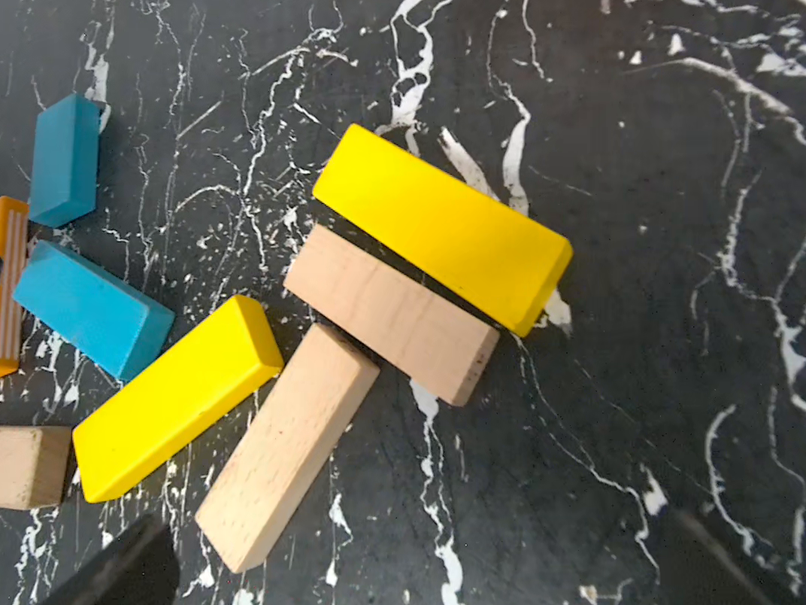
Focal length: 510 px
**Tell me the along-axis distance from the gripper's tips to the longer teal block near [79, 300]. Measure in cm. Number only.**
12.7

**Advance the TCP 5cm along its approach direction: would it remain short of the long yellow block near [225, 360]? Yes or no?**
Yes.

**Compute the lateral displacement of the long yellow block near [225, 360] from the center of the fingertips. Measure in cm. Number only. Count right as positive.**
-7.4

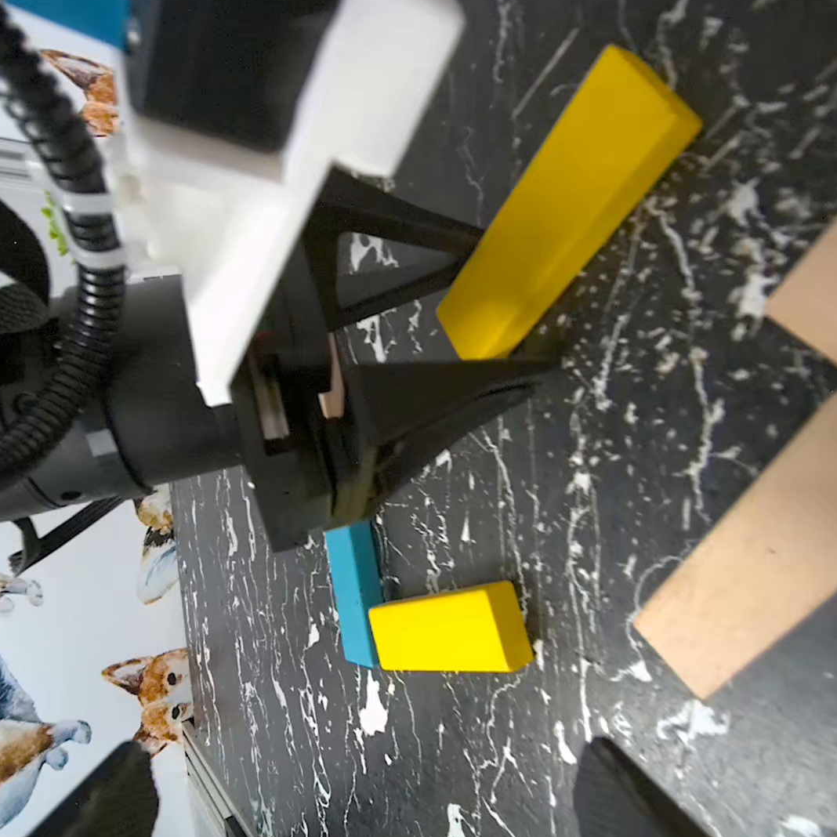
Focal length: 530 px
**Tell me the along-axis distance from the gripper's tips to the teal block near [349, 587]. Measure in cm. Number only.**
17.0

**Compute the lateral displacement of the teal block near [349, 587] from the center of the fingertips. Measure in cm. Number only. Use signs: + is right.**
-1.2

